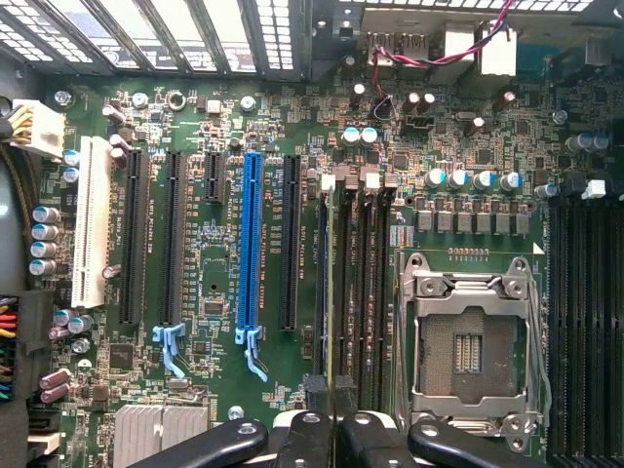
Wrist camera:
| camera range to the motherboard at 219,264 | 20.5 cm |
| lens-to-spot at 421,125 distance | 20.3 cm |
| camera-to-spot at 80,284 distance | 19.0 cm |
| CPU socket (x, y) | 470,343 |
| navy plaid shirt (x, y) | navy plaid shirt not found |
